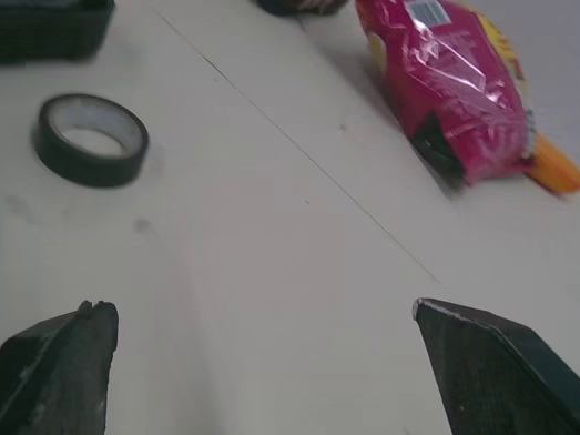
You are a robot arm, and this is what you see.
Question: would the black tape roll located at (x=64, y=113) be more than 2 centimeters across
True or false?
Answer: true

